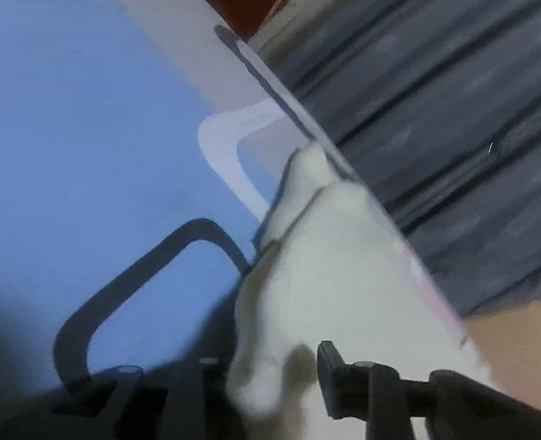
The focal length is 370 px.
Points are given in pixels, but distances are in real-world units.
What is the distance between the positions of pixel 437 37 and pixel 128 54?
3.464 feet

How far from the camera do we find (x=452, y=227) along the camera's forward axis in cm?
109.8

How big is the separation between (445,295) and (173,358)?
1218 millimetres

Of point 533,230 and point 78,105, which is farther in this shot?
point 533,230

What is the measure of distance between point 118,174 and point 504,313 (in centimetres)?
143.7

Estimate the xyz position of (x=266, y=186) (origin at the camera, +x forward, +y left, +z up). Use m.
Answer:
(0.223, 0.002, 0.020)

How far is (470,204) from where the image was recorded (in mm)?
1063

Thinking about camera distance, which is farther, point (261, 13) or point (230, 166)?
point (261, 13)

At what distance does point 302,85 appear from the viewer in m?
1.133

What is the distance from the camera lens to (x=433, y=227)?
1122 mm

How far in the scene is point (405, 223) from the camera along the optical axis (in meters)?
1.179

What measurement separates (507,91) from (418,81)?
0.307 m

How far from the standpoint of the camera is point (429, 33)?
3.067 ft

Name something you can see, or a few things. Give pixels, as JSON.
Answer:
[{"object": "garment", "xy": [336, 282]}]

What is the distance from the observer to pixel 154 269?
126 millimetres

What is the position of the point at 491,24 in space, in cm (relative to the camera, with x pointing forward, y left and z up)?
(85.6, -66.5, 63.1)

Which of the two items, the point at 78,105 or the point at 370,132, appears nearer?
the point at 78,105

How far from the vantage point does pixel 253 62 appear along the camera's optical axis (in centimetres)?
35.7
